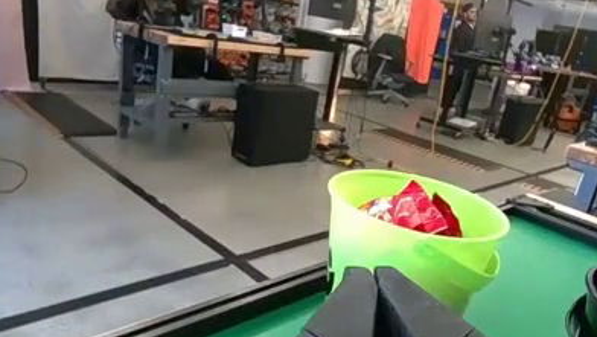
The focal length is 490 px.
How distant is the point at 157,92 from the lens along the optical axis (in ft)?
11.564

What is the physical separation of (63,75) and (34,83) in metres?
0.259

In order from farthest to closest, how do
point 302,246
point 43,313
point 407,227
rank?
1. point 302,246
2. point 43,313
3. point 407,227

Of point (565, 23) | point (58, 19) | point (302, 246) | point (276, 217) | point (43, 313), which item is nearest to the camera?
point (43, 313)

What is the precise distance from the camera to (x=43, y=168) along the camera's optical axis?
9.969ft

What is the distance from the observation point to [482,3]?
17.726 ft

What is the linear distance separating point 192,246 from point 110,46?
3.376 m

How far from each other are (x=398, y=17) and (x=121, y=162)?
12.090ft

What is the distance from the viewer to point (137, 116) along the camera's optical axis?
3.846 metres

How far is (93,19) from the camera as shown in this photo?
4.889 metres

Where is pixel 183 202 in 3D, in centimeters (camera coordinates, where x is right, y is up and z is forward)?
(-65.7, -19.7, 288.9)

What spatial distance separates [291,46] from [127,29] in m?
1.182

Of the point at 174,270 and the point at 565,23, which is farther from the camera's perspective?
the point at 565,23

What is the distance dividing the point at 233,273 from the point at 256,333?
1833 millimetres

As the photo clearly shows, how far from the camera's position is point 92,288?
1916 mm

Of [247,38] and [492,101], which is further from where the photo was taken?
[492,101]

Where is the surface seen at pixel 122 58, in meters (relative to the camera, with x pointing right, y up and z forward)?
(-1.304, 0.811, 3.838)

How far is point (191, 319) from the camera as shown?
365mm

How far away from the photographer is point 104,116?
14.453 ft

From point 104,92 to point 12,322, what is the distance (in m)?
4.108

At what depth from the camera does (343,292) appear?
88 millimetres

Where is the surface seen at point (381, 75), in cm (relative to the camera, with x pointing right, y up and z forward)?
(97.3, 107.4, 578.5)

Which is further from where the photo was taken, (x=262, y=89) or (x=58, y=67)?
(x=58, y=67)
